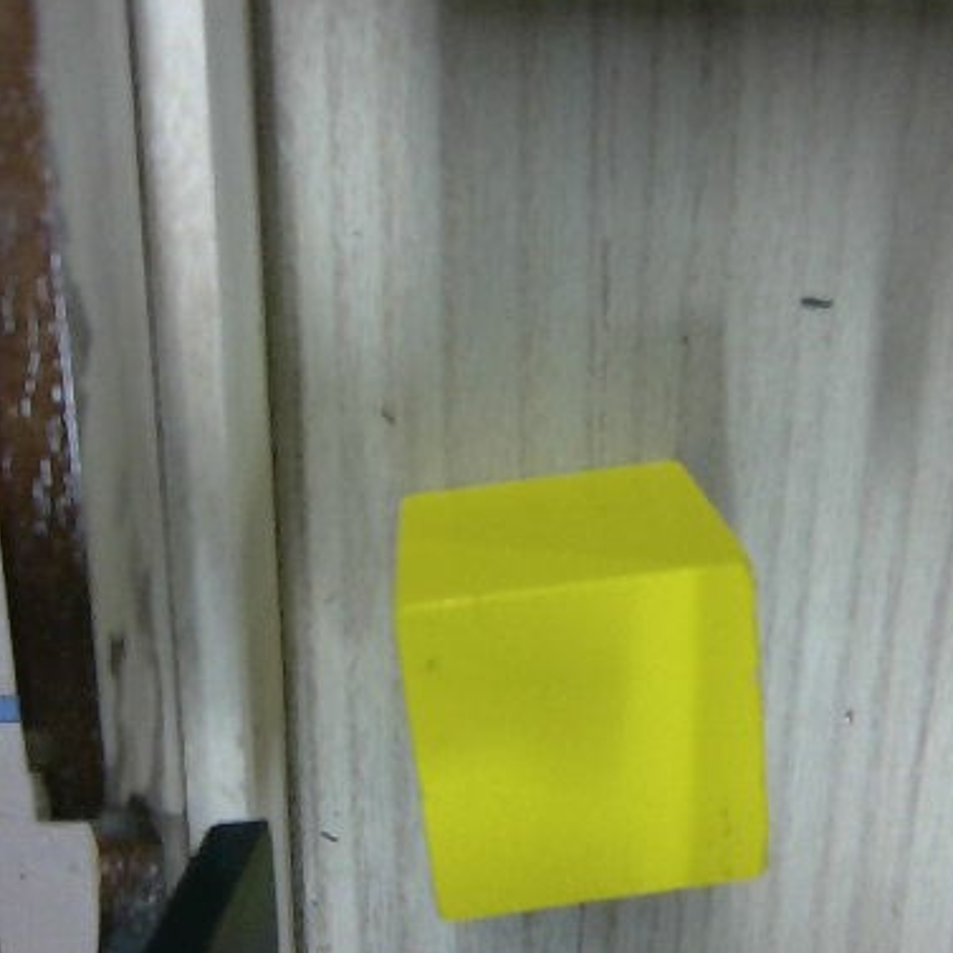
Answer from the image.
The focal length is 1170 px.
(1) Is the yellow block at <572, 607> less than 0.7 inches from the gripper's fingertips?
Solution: no
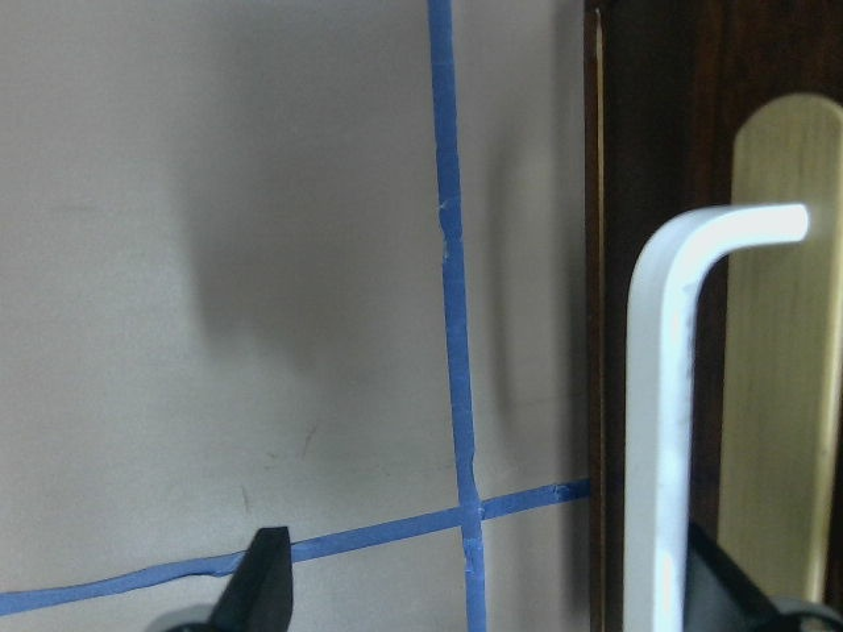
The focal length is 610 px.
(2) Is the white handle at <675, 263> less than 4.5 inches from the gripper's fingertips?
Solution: yes
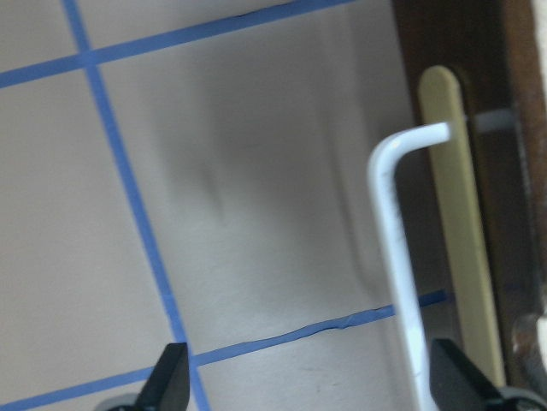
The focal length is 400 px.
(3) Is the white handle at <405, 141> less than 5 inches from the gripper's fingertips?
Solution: yes
